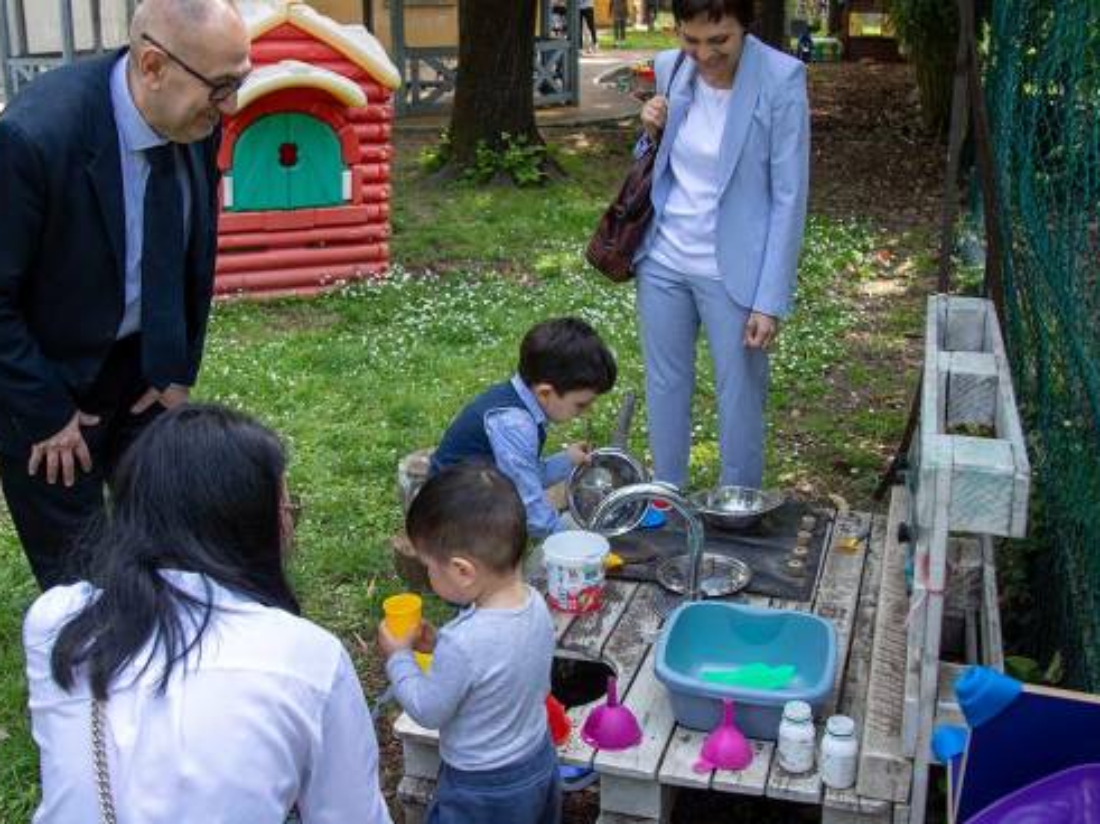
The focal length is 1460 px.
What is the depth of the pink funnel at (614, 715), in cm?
316.6
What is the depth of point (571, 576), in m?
3.732
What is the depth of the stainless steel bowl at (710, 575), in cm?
396.7
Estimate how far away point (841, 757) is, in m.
2.961
